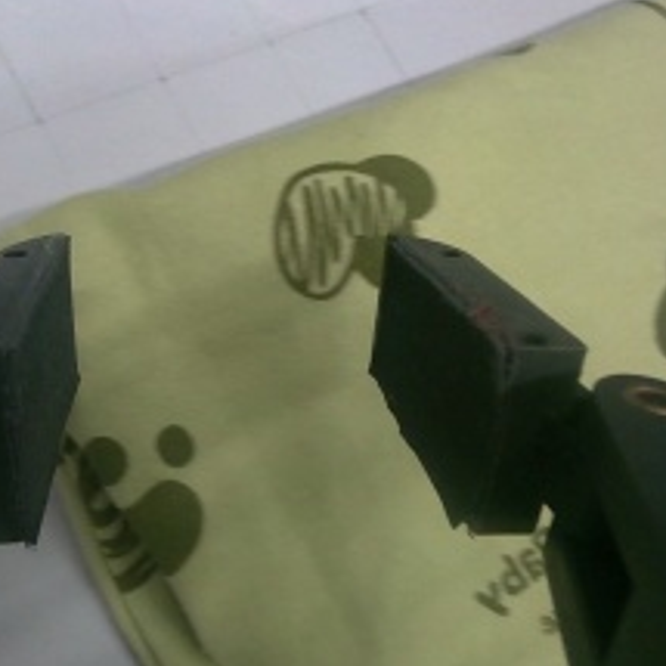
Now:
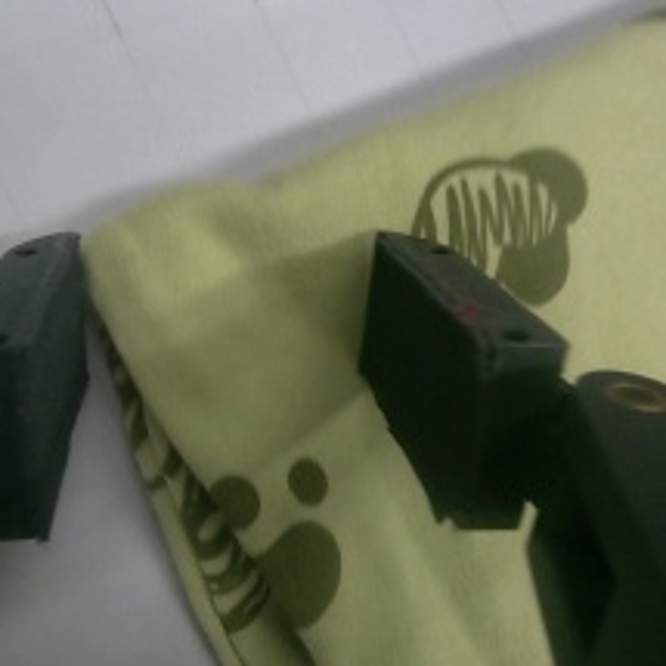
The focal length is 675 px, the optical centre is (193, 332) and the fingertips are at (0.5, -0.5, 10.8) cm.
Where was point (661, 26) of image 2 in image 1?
[516, 58]
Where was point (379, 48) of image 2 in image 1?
[274, 101]
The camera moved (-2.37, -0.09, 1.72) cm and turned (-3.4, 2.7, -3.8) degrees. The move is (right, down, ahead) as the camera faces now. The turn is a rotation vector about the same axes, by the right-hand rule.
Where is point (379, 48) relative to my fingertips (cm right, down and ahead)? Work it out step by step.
In image 1: (274, 101)
Lens distortion: small
With the camera's turn undone = (274, 101) rotated by (3.4, -2.7, 3.8) degrees = (260, 62)
Disparity in x = 260 − 379 = -119 px
Pixels from centre = 260 − 193 = 67 px
Depth = (focal length × move right − pixels from centre × move ahead) / disparity = (675 × (-2.37) − 67 × 1.72) / (-119) = (-1599.75 − 115.24) / (-119) = -1714.99 / (-119) = 14.4 cm
Right of the camera = (x − centre x) × depth / focal length = (379 − 193) × 14.4 / 675 = 4.0 cm
Down from the camera = (y − centre y) × depth / focal length = (48 − 332) × 14.4 / 675 = -6.1 cm
Offset = (right, down, depth) − fingertips = (4.0, -6.1, 14.4) − (0.5, -0.5, 10.8) = (3.5, -5.6, 3.6) cm
Between the fingers? no
